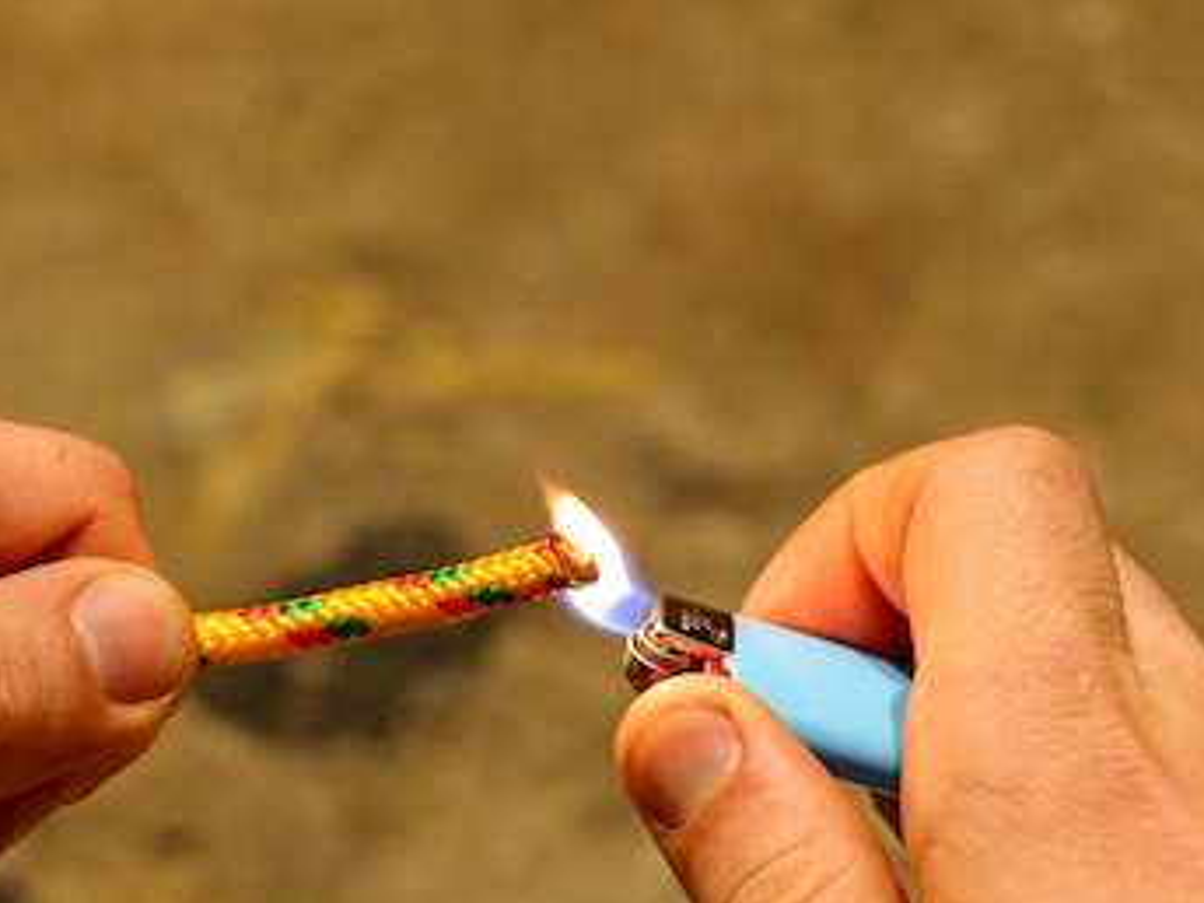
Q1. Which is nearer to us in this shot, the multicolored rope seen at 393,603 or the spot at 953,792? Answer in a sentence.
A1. Of the multicolored rope seen at 393,603 and the spot at 953,792, nearest the camera position is the spot at 953,792.

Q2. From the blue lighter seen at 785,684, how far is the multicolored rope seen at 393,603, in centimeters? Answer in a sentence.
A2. Going straight from the blue lighter seen at 785,684 to the multicolored rope seen at 393,603 covers 5.7 cm.

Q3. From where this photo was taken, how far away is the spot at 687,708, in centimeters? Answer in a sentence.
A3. The estimated depth of the spot at 687,708 from the camera is 27.4 cm.

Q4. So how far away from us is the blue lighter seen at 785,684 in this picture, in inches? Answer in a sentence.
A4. Measured from the camera, the blue lighter seen at 785,684 is 11.2 in away.

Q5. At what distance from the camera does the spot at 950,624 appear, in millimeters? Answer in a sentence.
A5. From where the picture was taken, the spot at 950,624 is about 274 mm away.

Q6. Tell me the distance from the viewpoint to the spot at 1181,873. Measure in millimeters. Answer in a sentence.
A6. The spot at 1181,873 lies at roughly 256 mm from the camera.

